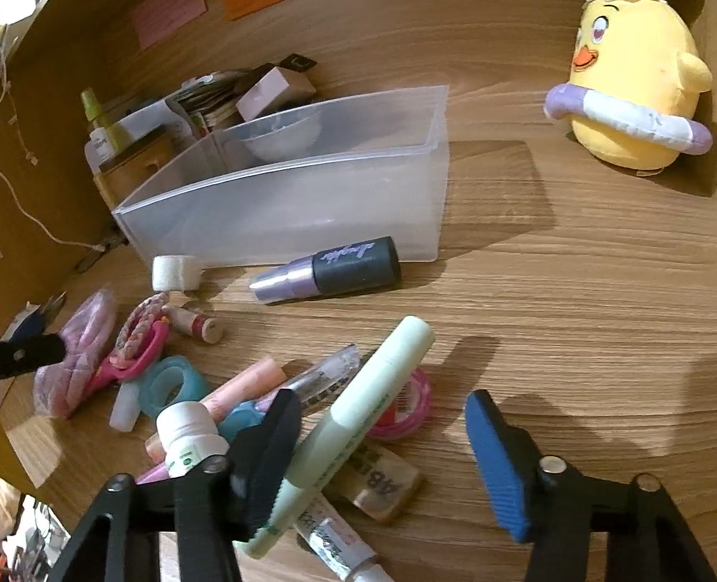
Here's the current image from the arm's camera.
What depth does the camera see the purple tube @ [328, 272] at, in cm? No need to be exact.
~18 cm
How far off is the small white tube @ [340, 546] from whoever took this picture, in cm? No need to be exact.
~9 cm
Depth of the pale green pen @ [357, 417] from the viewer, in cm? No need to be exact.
~11 cm
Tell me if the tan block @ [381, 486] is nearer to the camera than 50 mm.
no
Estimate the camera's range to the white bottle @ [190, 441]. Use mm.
~109 mm
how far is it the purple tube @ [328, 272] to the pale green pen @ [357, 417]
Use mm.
~91 mm
